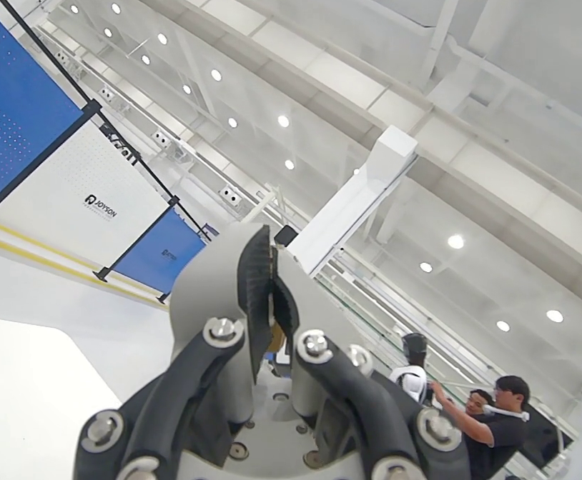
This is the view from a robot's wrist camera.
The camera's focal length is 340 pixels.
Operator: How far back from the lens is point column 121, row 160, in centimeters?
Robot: About 276.3cm.
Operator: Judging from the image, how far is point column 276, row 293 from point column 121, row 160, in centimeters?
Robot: It comes to 304.8cm.
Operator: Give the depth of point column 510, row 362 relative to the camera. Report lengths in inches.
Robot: 266.9in or so.
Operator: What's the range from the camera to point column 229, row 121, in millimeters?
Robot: I'd estimate 7768mm.
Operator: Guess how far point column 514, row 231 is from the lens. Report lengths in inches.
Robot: Looks like 215.2in.
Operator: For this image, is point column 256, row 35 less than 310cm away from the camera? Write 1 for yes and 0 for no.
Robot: 0
